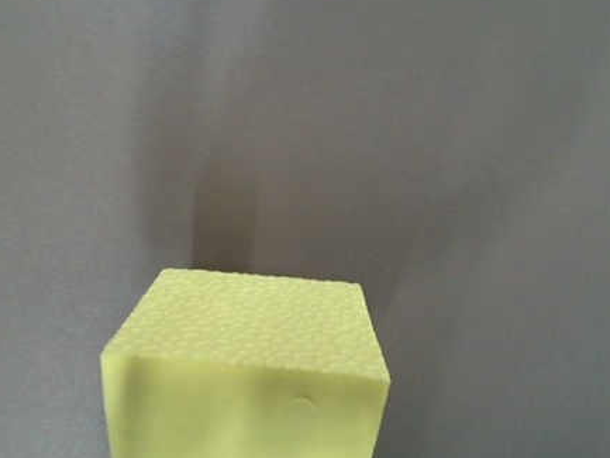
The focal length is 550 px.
Prompt: Between the yellow cube at (x=245, y=433) and the spot at pixel (x=468, y=231), what's the distance?
Options: 23.5cm | 11.9cm | 6.0cm | 46.7cm
Response: 11.9cm

Prompt: distance from the spot at pixel (x=27, y=403) to the spot at pixel (x=333, y=258)?
Options: 12.7cm | 21.6cm
Response: 12.7cm

Prompt: How far do you reckon the spot at pixel (x=92, y=176) is from the spot at pixel (x=310, y=268)?
Options: 8.0cm | 5.0cm
Response: 8.0cm

